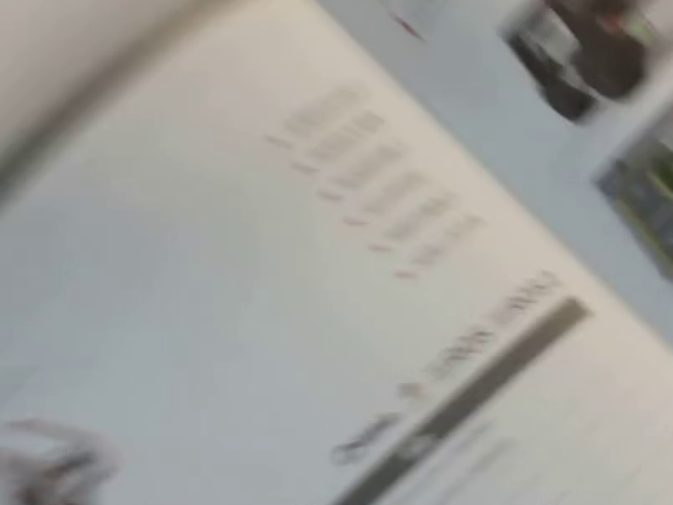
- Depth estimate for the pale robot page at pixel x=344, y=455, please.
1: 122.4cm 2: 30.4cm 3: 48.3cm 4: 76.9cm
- 2
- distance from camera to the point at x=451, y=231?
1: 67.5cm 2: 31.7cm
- 2
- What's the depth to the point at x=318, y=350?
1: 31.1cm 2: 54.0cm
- 1
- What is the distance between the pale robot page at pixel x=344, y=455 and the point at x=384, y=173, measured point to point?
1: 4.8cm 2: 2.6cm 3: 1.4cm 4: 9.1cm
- 4
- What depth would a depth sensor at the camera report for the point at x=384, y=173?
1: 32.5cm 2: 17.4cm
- 1
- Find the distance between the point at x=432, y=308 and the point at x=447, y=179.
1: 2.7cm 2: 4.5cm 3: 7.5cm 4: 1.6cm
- 2
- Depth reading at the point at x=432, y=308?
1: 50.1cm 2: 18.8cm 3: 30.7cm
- 3
